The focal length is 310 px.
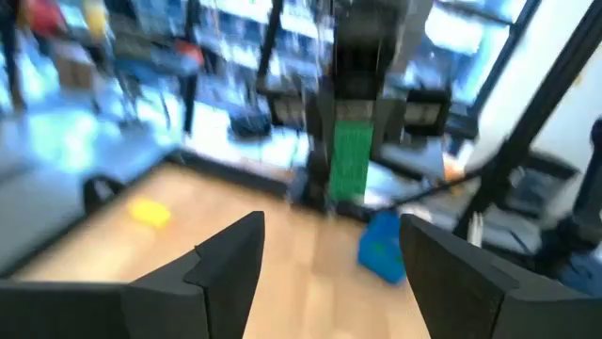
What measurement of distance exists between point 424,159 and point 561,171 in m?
2.729

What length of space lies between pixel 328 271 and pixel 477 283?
0.532 meters

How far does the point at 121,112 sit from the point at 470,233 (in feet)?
10.272

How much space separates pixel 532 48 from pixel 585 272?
2668 millimetres

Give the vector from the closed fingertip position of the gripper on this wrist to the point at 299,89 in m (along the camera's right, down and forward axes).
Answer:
(-0.015, -0.108, 0.220)

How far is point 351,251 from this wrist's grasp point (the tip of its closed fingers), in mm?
554

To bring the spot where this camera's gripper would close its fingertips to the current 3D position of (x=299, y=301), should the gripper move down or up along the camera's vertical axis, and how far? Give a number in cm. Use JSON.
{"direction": "down", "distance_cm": 19.1}

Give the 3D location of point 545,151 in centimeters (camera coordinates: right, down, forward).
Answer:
(229.7, -20.3, 286.7)

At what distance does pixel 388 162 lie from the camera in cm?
101.1

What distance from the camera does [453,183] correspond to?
673mm

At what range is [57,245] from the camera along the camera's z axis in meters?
0.446

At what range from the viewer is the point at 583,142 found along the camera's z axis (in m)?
2.707

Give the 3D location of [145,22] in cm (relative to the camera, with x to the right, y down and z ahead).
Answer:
(-170.3, -161.3, 323.4)

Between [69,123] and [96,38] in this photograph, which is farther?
[69,123]

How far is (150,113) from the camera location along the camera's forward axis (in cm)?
305.5

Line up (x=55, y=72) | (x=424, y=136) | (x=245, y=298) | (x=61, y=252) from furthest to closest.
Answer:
(x=55, y=72)
(x=61, y=252)
(x=424, y=136)
(x=245, y=298)

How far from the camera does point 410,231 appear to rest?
9.2cm

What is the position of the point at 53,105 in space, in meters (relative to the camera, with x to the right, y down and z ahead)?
(-2.215, -0.587, 2.656)

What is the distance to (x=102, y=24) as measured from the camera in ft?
6.258

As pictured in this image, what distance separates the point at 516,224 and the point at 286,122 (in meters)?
3.391

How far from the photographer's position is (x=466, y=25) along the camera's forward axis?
9.887 ft

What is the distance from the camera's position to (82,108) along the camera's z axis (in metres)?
2.751

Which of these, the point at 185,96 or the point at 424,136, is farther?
the point at 185,96

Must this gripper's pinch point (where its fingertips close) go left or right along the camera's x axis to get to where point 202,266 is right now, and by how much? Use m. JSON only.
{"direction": "left", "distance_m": 0.032}

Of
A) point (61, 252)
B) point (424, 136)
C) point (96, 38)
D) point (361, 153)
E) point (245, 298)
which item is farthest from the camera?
point (96, 38)

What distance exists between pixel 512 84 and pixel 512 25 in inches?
24.48

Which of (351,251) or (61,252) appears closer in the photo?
(61,252)
